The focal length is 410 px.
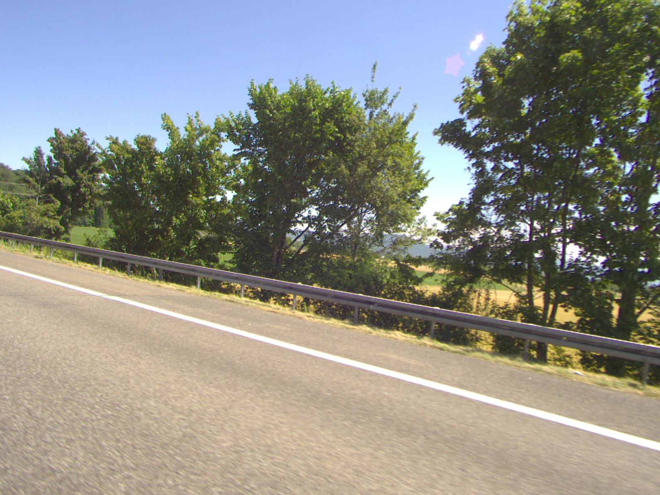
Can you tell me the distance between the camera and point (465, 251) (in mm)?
13759

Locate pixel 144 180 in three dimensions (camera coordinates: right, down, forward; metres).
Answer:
(-8.71, -3.01, 19.35)

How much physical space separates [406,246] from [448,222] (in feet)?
7.35

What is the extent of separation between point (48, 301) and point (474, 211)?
11176mm

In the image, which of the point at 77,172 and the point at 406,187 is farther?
the point at 77,172

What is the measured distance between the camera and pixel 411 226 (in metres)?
15.1

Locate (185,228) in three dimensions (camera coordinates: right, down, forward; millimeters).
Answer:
(-7196, -879, 20315)

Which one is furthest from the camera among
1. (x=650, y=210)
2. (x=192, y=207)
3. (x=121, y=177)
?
(x=192, y=207)

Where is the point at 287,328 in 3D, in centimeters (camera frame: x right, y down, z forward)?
(-91, 169, 876)

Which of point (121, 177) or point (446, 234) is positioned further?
point (121, 177)

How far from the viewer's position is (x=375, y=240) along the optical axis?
554 inches

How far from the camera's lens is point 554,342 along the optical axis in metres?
7.73

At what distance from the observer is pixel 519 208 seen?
494 inches

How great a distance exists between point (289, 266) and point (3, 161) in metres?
9.83

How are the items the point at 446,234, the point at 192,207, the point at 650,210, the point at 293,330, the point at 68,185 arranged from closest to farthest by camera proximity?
the point at 293,330 < the point at 650,210 < the point at 446,234 < the point at 192,207 < the point at 68,185

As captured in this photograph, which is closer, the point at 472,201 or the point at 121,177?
the point at 472,201

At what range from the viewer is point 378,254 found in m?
16.8

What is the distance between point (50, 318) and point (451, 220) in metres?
10.8

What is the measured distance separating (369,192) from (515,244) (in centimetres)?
616

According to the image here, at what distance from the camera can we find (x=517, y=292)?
12865mm

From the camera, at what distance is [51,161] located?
31200 mm

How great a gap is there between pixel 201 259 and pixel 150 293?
8.80 meters

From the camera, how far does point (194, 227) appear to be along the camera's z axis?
20.5 m
